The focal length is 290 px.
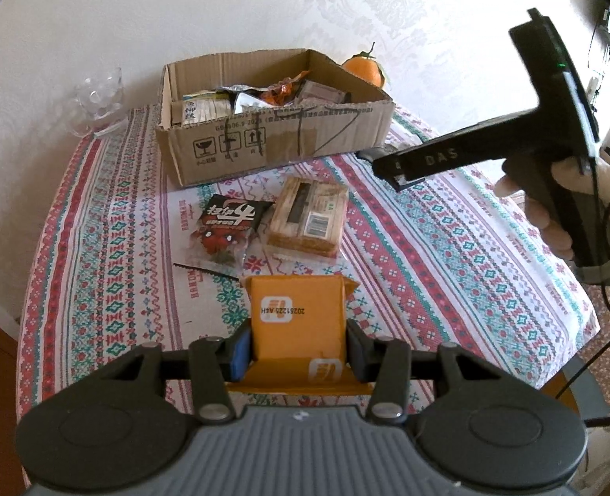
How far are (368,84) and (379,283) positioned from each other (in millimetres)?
261

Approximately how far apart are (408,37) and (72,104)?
66.5 centimetres

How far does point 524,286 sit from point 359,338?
0.716 ft

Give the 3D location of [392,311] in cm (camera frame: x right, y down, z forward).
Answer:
(6.3, 4.6, 20.3)

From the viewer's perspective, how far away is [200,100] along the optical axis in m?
0.35

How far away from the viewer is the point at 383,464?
42 millimetres

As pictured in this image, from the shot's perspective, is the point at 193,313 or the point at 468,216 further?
the point at 468,216

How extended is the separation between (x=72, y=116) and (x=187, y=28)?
0.817ft

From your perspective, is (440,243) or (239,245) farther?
(440,243)

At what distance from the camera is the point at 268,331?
5.11 inches

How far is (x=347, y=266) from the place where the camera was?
0.744 feet

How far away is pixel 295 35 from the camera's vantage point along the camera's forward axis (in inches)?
16.55

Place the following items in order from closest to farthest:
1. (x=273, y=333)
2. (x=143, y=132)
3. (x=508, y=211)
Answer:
(x=273, y=333) → (x=508, y=211) → (x=143, y=132)

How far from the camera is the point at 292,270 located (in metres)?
0.22

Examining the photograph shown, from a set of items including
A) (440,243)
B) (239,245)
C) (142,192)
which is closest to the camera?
(239,245)

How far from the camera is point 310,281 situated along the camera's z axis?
0.461 ft

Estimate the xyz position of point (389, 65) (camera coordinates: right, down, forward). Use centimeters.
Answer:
(18.0, -39.1, 52.1)

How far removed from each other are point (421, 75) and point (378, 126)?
411 mm

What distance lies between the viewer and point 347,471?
0.04 metres

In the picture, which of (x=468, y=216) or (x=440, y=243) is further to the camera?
(x=468, y=216)

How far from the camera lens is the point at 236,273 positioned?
214 millimetres

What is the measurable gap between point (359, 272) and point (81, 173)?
1.194ft

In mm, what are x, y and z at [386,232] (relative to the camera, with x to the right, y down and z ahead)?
(73, -14, 255)
